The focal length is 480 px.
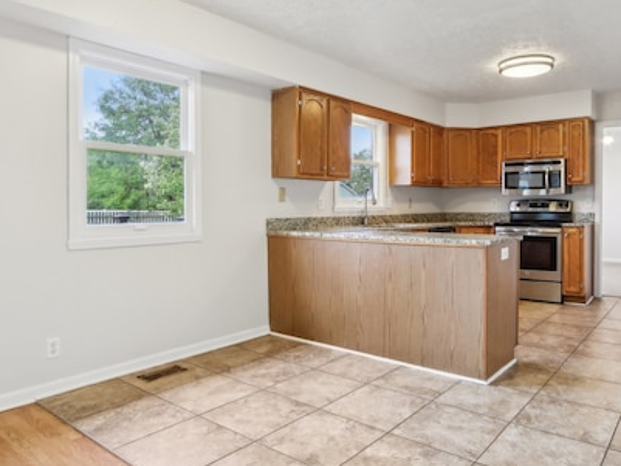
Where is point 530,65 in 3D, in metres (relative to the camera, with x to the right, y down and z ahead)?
(1.98, -1.50, 4.01)

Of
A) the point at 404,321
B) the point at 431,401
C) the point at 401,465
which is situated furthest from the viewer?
the point at 404,321

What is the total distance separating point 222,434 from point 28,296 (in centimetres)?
146

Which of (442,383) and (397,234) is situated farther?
(397,234)

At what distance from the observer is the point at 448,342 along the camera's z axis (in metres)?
3.17

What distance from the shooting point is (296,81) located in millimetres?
4079

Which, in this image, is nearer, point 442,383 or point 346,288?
point 442,383

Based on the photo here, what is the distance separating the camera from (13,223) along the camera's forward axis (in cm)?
297

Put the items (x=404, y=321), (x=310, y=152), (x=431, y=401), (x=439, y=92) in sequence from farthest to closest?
(x=439, y=92) > (x=310, y=152) > (x=404, y=321) > (x=431, y=401)

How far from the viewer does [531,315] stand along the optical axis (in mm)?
4812

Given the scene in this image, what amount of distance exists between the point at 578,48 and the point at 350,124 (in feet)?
7.04

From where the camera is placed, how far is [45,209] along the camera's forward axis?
308 cm

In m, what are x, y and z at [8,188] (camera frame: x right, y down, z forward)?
(-1.69, -0.26, 2.94)

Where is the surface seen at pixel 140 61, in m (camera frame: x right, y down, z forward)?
(-1.17, -1.21, 3.47)

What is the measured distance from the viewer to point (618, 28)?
330 cm

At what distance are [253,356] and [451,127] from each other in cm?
408

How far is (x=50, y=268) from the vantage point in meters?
3.12

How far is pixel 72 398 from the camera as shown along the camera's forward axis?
10.1ft

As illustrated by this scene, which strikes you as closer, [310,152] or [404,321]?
[404,321]

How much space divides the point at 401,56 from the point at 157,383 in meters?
3.30

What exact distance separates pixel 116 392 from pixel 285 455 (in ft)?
4.52

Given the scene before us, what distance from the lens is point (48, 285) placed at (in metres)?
3.12

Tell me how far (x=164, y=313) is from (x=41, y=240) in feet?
3.26
